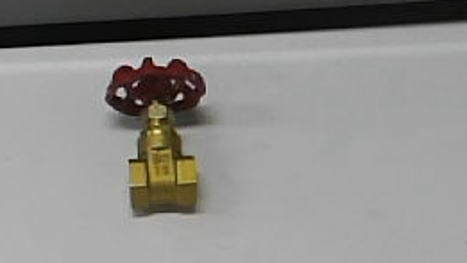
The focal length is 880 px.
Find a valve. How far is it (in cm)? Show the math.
Location: (158, 140)
Edges: (155, 65), (155, 208)
Apparent span = 208 - 65 = 143 px
Actual span ≈ 7.1 cm
Distance = focal length × actual span / apparent span = 880 × 7.1 / 143 = 43.7 cm
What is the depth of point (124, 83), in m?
0.444
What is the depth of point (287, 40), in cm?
51.2
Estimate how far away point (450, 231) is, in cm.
43.4
